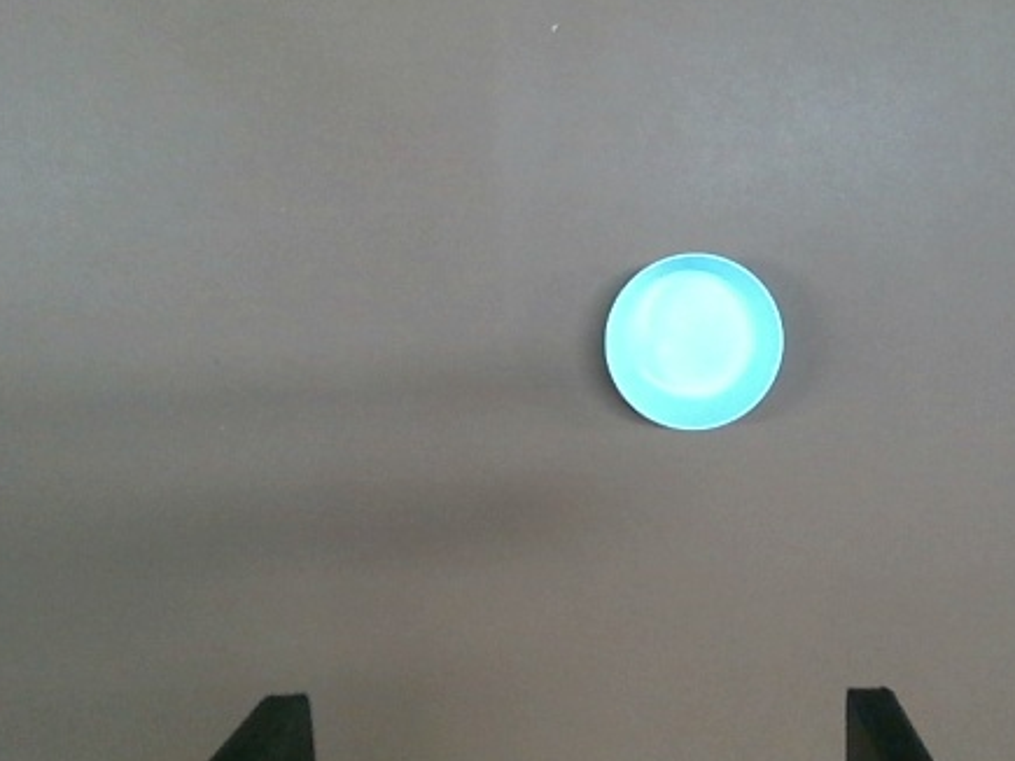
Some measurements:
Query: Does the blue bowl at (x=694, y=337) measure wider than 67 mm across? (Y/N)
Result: Y.
